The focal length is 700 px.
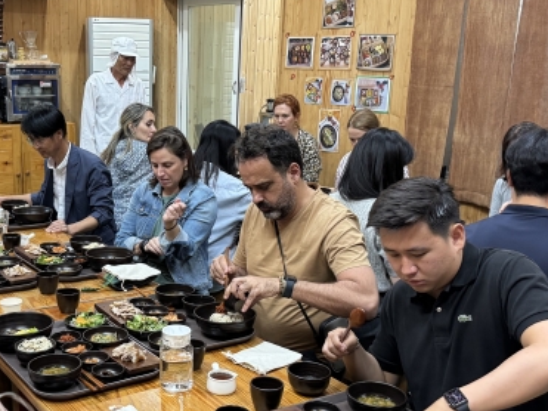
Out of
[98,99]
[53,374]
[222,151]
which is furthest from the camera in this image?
[98,99]

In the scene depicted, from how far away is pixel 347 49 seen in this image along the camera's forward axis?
6.10m

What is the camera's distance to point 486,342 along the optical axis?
6.25 ft

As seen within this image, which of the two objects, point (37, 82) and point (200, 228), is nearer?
point (200, 228)

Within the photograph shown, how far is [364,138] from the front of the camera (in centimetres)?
342

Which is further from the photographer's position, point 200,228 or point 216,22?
point 216,22

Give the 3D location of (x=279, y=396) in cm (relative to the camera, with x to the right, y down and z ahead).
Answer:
(1, 52, 188)

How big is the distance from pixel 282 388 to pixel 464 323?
513 millimetres

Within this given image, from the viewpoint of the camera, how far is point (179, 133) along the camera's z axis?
3280 millimetres

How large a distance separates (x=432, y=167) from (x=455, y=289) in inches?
146

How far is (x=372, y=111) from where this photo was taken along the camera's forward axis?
5.87 m

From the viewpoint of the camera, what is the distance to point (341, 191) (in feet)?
11.6

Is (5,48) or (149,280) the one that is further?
(5,48)

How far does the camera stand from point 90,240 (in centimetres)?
349

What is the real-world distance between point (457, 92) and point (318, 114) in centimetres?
137

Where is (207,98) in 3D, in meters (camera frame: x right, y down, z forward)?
(-0.78, -1.24, 8.17)

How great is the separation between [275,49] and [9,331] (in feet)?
20.5

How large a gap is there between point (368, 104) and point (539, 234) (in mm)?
3514

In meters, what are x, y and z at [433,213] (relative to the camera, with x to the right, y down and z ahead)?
(0.39, 0.02, 1.82)

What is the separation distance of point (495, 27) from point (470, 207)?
4.16 feet

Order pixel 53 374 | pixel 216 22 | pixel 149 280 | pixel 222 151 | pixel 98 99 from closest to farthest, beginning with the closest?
pixel 53 374 → pixel 149 280 → pixel 222 151 → pixel 98 99 → pixel 216 22

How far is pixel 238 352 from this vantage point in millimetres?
2289

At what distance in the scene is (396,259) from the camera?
189 cm
